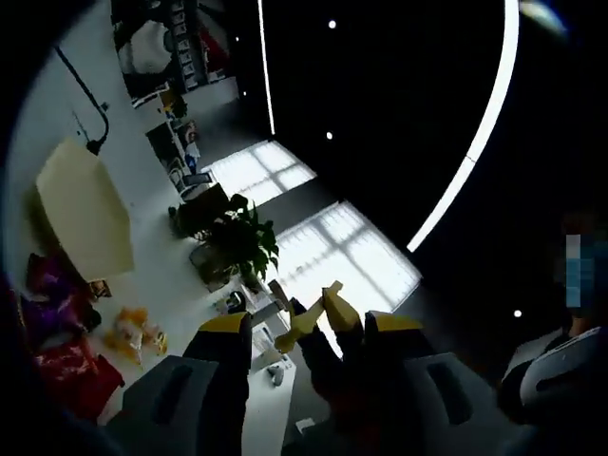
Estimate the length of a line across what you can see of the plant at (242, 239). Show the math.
Actual size: about 27.9 cm
Opposite edges: (218, 218), (268, 262)
Apparent size = sqrt((268 - 218)^2 + (262 - 218)^2) = 67 px
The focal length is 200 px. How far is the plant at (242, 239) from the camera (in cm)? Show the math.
Distance from the camera = focal length * actual size / apparent size = 200 * 27.9 / 67 = 83.3 cm
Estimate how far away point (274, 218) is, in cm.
278.3
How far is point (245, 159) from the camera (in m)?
3.633
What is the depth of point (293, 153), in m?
3.599
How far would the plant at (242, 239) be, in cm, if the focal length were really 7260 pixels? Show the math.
Distance from the camera = focal length * actual size / apparent size = 7260 * 27.9 / 67 = 3023.2 cm
